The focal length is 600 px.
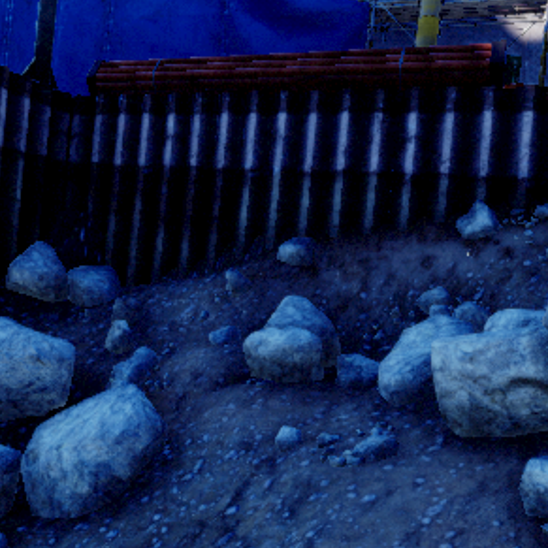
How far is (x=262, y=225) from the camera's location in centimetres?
960

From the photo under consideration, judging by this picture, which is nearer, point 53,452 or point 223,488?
point 223,488

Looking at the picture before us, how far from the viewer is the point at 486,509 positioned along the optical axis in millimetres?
3547

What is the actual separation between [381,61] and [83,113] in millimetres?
5378

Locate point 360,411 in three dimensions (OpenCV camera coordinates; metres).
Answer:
(0.76, 1.21, 5.44)

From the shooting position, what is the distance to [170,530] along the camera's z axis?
4.54 meters

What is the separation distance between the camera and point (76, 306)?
936 centimetres

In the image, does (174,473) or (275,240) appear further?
(275,240)

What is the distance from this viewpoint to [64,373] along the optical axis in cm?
680

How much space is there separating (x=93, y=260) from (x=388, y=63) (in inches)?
232

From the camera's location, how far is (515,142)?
8.24 m

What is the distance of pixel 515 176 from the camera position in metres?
8.21

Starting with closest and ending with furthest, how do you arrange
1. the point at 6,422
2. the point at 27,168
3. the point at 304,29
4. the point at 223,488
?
the point at 223,488
the point at 6,422
the point at 27,168
the point at 304,29

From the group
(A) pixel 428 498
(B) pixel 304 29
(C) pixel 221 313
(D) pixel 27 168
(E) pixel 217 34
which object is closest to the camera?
(A) pixel 428 498

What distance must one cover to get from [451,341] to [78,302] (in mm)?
6460

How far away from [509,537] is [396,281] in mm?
4941

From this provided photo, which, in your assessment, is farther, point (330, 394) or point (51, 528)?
point (330, 394)

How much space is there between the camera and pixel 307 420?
5457mm

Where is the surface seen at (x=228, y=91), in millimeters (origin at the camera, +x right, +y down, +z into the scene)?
(-776, -3080, 9977)

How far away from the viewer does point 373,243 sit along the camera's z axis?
8.68 m

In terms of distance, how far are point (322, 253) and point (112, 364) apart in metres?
3.37

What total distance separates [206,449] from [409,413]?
1.79 m

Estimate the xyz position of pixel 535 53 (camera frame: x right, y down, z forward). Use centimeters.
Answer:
(659, -560, 1530)
